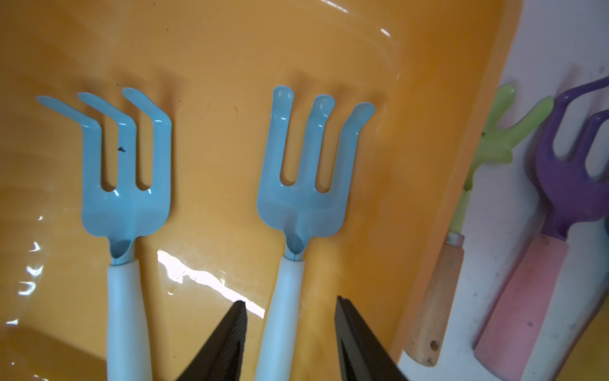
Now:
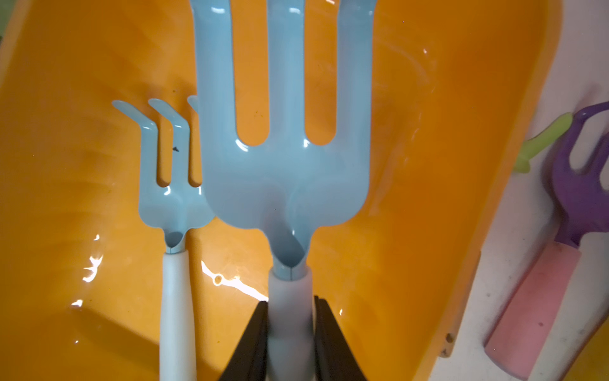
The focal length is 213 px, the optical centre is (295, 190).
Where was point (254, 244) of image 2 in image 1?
[210, 250]
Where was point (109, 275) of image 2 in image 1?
[52, 288]
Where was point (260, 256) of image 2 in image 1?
[219, 262]
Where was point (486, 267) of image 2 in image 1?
[469, 265]
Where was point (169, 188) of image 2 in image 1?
[116, 192]
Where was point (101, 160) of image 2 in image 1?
[37, 163]
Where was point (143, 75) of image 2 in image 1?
[82, 67]
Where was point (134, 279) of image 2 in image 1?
[81, 293]
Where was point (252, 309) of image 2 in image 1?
[212, 321]
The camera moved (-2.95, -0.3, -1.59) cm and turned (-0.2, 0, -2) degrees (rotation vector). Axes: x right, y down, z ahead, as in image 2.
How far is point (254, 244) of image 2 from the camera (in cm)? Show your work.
In image 1: (210, 250)
Lens distortion: small
With the camera's turn undone = (210, 250) rotated by (0.2, 0, 2) degrees = (208, 246)
Parallax in x = 208 - 254 = -46 px
Pixels from centre = 208 - 295 = -87 px
Depth = (focal length · move right - pixels from centre · move ahead) / parallax = (213 · (-2.95) - (-87) · (-1.59)) / (-46) = (-628.35 - 138.33) / (-46) = -766.68 / (-46) = 16.7 cm
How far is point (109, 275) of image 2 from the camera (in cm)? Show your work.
In image 1: (52, 288)
Lens distortion: small, but non-square pixels can throw off triangulation
Depth by eye ≈ 17.2 cm
